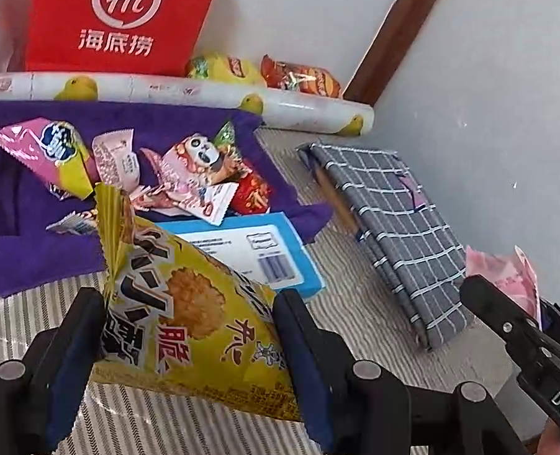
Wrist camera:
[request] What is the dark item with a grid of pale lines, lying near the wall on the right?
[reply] It is a piece of checked fabric, dark grey with pale lines.
[request] Work out how far the fruit-print roll at pixel (102, 94) is from the camera's viewpoint.
[reply] 395mm
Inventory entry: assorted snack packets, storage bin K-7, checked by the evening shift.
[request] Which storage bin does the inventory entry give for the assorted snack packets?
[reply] Bin K-7
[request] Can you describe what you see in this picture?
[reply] Black gripper fingers are around a yellow snack bag above a striped surface, with colourful packets on purple fabric, a blue and white box, a checked cloth and a red item with white lettering nearby.
[request] please estimate depth for the spot at pixel (211, 117)
[reply] 492mm
[request] Tell me which of the spot at pixel (268, 259) and the purple towel at pixel (21, 240) sits nearer to the lens.
[reply] the purple towel
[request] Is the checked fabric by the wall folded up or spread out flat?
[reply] The checked fabric is folded up.
[request] Let me know the depth of the yellow snack bag at pixel (195, 308).
[reply] 102mm
